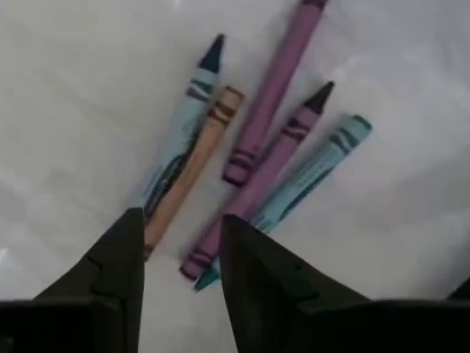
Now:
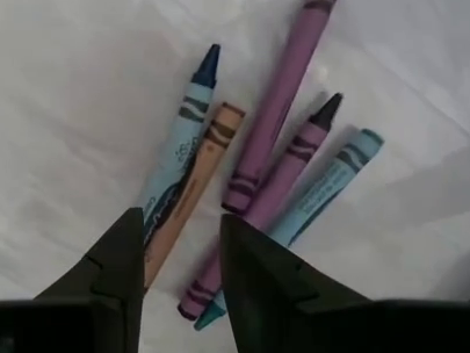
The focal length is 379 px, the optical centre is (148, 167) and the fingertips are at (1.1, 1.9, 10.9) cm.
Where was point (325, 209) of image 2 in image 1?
[317, 186]
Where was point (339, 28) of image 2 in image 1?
[336, 23]
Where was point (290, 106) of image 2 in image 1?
[286, 91]
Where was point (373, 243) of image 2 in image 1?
[365, 221]
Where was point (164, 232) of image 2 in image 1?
[169, 199]
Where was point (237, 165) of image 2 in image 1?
[236, 142]
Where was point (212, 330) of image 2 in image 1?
[211, 293]
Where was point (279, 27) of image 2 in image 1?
[278, 21]
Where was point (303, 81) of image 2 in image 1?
[298, 70]
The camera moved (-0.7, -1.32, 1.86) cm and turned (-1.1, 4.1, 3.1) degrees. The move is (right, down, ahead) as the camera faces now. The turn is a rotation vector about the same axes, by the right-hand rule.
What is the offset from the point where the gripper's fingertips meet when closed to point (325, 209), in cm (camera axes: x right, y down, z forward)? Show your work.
In image 1: (317, 186)
Lens distortion: small
Corrected for the turn = (317, 186) rotated by (1.1, -4.1, -3.1) degrees = (286, 170)
Disparity in x = 286 - 325 = -39 px
Pixels from centre = 286 - 148 = 138 px
Depth = (focal length · move right - pixels from centre · move ahead) / disparity = (379 · (-0.7) - 138 · 1.86) / (-39) = (-265.3 - 256.68) / (-39) = -521.98 / (-39) = 13.4 cm
Right of the camera = (x - centre x) · depth / focal length = (325 - 148) · 13.4 / 379 = 6.3 cm
Down from the camera = (y - centre y) · depth / focal length = (209 - 167) · 13.4 / 379 = 1.5 cm
Offset = (right, down, depth) - fingertips = (6.3, 1.5, 13.4) - (1.1, 1.9, 10.9) = (5.2, -0.4, 2.5) cm
Is that point where the fingertips would close? no
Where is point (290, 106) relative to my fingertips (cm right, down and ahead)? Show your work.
In image 1: (286, 91)
Lens distortion: small
Corrected for the turn = (286, 91) rotated by (1.1, -4.1, -3.1) degrees = (252, 79)
Disparity in x = 252 - 290 = -38 px
Pixels from centre = 252 - 148 = 104 px
Depth = (focal length · move right - pixels from centre · move ahead) / disparity = (379 · (-0.7) - 104 · 1.86) / (-38) = (-265.3 - 193.44) / (-38) = -458.74 / (-38) = 12.1 cm
Right of the camera = (x - centre x) · depth / focal length = (290 - 148) · 12.1 / 379 = 4.5 cm
Down from the camera = (y - centre y) · depth / focal length = (106 - 167) · 12.1 / 379 = -1.9 cm
Offset = (right, down, depth) - fingertips = (4.5, -1.9, 12.1) - (1.1, 1.9, 10.9) = (3.4, -3.8, 1.2) cm
Is that point where the fingertips would close? no
